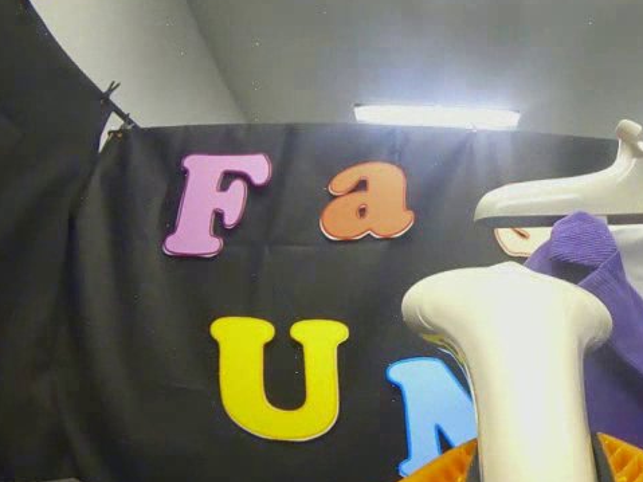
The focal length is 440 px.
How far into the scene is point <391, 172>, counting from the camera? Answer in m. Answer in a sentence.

Along the camera's viewing axis, point <391, 172> is 1.17 meters out.

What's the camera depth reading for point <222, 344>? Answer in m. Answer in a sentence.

Looking through the camera, point <222, 344> is about 0.98 meters away.

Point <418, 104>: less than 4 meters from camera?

yes

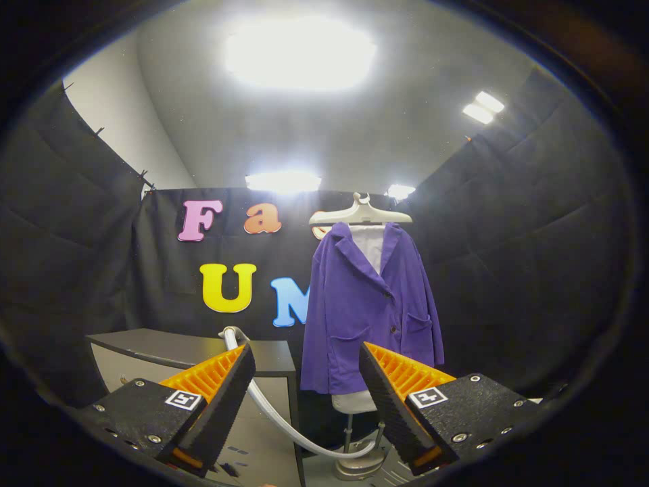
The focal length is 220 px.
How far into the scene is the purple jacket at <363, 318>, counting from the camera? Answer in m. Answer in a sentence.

Along the camera's viewing axis, the purple jacket at <363, 318> is 0.60 meters out.

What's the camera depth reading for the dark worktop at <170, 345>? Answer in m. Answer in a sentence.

Looking through the camera, the dark worktop at <170, 345> is about 0.42 meters away.

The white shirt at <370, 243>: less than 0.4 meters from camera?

no

